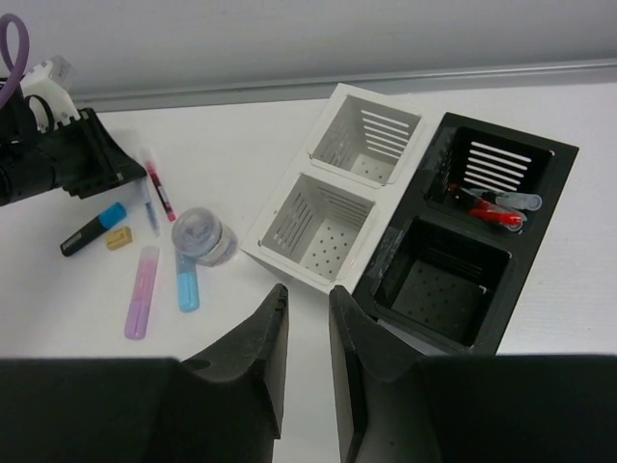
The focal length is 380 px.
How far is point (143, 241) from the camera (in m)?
0.52
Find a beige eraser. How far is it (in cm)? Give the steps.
Location: (120, 236)
Edges: (107, 242), (130, 233)
Span in the image = sqrt((130 - 107)**2 + (242 - 233)**2) = 25 px
Physical span ~ 3.4 cm
Depth = focal length * physical span / span in the image = 380 * 3.4 / 25 = 51.7 cm
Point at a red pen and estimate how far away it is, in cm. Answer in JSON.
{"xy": [150, 169], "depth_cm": 55.5}
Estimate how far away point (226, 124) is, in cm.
55.6
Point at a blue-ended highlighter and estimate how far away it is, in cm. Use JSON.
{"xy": [185, 264], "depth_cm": 47.2}
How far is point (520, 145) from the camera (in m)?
0.30
